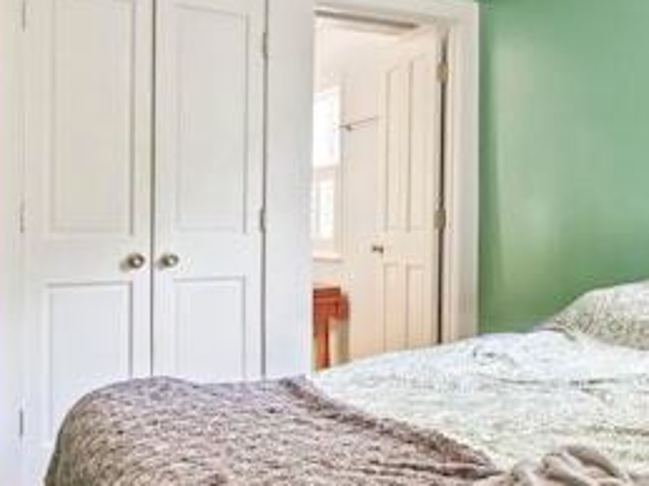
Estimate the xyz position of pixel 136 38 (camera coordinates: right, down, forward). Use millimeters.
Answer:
(-732, -800, 3185)

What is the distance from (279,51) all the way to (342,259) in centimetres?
207

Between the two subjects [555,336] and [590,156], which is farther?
[590,156]

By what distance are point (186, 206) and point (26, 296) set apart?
699mm

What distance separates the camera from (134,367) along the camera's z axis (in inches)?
125

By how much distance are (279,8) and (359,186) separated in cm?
184

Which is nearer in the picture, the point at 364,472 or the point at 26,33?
the point at 364,472

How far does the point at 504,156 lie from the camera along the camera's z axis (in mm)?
3698

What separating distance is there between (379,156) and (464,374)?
9.33 ft

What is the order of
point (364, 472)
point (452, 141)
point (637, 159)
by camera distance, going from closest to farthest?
point (364, 472) → point (637, 159) → point (452, 141)

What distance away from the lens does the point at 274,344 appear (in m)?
3.44

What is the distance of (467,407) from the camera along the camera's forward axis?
1613 millimetres

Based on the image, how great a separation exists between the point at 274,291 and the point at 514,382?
68.2 inches

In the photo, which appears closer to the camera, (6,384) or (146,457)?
(146,457)

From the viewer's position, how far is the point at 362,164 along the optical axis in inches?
200

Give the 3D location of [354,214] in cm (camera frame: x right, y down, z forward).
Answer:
(21, -18, 513)

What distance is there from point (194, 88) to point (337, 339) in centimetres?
232

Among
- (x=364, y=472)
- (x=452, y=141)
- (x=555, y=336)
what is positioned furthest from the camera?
(x=452, y=141)

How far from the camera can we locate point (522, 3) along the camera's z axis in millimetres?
3594

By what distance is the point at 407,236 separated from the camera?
4.15 m

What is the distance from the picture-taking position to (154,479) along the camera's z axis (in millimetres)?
1203

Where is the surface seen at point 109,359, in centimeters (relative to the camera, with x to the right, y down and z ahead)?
(-83, 46, 313)

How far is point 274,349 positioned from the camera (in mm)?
3437
